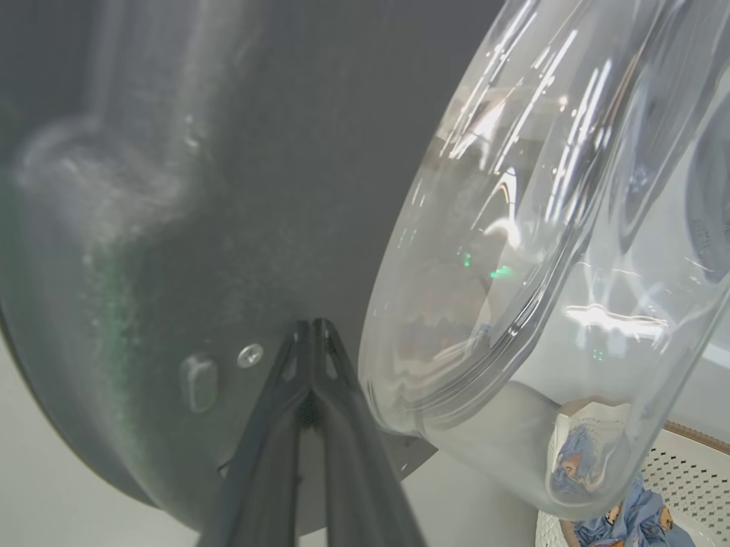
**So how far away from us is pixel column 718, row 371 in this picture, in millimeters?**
~461 millimeters

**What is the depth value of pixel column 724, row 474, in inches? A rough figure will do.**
~19 inches

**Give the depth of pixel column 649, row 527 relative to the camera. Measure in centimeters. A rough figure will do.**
~46 centimeters

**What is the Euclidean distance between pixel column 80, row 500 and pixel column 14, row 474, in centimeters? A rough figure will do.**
~12 centimeters

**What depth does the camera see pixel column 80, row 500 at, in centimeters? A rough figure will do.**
~47 centimeters

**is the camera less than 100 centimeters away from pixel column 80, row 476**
yep

